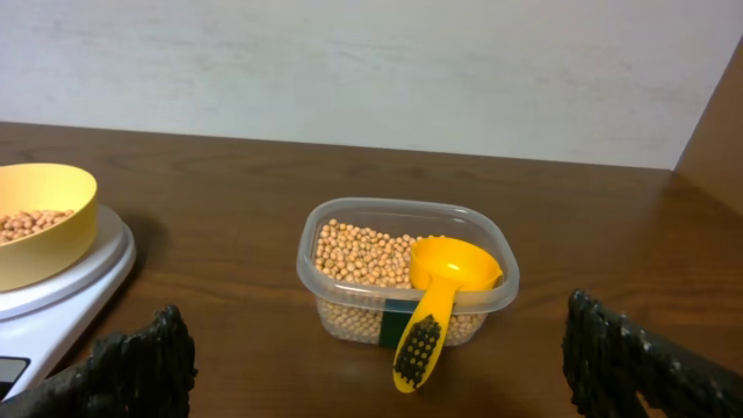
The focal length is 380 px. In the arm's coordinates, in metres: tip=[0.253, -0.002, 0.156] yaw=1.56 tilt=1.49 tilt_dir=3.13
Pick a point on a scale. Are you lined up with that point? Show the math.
Scale: pixel (50, 308)
Where the gripper would land, going straight down: below the image
Offset right in the image ≈ -0.218 m
Offset up in the image ≈ 0.130 m
Image right, in the arm's axes = (cos(yaw), sin(yaw)) = (cos(1.56), sin(1.56)) = (0.011, 1.000)
Image up, in the arm's axes = (-sin(yaw), cos(yaw)) = (-1.000, 0.011)
Move = offset right × image right + offset up × image up = -0.218 × (0.011, 1.000) + 0.130 × (-1.000, 0.011) = (-0.132, -0.217) m
Target = tip + move = (0.253, -0.002) + (-0.132, -0.217) = (0.121, -0.219) m
Length of the move = √((-0.132)² + (-0.217)²) = 0.254 m
Lined up (within 0.02 m)? 0.254 ≥ 0.02, so no
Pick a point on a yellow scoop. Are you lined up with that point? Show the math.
Yellow scoop: pixel (455, 267)
Where the gripper would land, going straight down: below the image
Offset right in the image ≈ 0.077 m
Offset up in the image ≈ 0.171 m
Image right, in the arm's axes = (cos(yaw), sin(yaw)) = (cos(1.56), sin(1.56)) = (0.011, 1.000)
Image up, in the arm's axes = (-sin(yaw), cos(yaw)) = (-1.000, 0.011)
Move = offset right × image right + offset up × image up = 0.077 × (0.011, 1.000) + 0.171 × (-1.000, 0.011) = (-0.170, 0.079) m
Target = tip + move = (0.253, -0.002) + (-0.170, 0.079) = (0.083, 0.077) m
Length of the move = √((-0.170)² + 0.079²) = 0.187 m
Lined up (within 0.02 m)? 0.187 ≥ 0.02, so no
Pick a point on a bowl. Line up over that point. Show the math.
Bowl: pixel (40, 186)
Where the gripper would land, going straight down: below the image
Offset right in the image ≈ -0.270 m
Offset up in the image ≈ 0.213 m
Image right, in the arm's axes = (cos(yaw), sin(yaw)) = (cos(1.56), sin(1.56)) = (0.011, 1.000)
Image up, in the arm's axes = (-sin(yaw), cos(yaw)) = (-1.000, 0.011)
Move = offset right × image right + offset up × image up = -0.270 × (0.011, 1.000) + 0.213 × (-1.000, 0.011) = (-0.216, -0.268) m
Target = tip + move = (0.253, -0.002) + (-0.216, -0.268) = (0.037, -0.270) m
Length of the move = √((-0.216)² + (-0.268)²) = 0.344 m
Lined up to begin with (within 0.02 m)? 0.344 ≥ 0.02, so no
